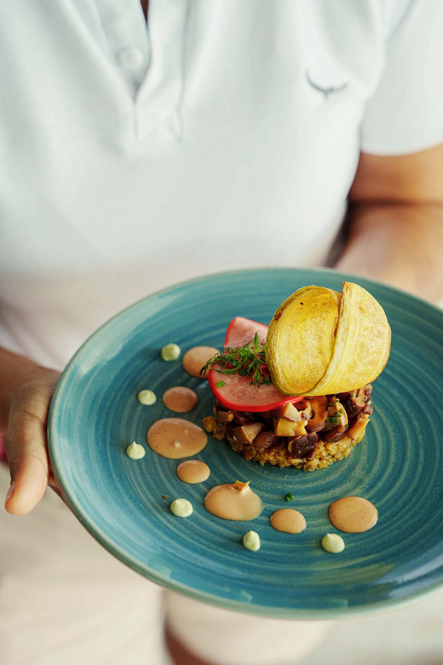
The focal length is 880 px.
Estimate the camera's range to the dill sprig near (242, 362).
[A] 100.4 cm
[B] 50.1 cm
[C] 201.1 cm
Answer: [B]
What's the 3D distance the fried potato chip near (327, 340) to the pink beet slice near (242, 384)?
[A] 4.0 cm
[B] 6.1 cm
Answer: [B]
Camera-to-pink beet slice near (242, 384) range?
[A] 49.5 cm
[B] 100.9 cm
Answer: [A]
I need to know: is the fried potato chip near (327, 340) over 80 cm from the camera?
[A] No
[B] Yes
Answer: [A]
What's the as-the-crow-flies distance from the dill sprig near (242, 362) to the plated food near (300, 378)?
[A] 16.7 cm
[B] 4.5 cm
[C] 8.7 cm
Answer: [B]
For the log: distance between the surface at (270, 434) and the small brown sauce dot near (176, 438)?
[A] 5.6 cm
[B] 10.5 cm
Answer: [A]
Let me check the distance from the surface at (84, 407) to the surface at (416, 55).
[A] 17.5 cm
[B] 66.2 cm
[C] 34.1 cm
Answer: [C]
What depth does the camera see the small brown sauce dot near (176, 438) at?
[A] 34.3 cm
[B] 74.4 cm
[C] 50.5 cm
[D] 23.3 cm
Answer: [C]
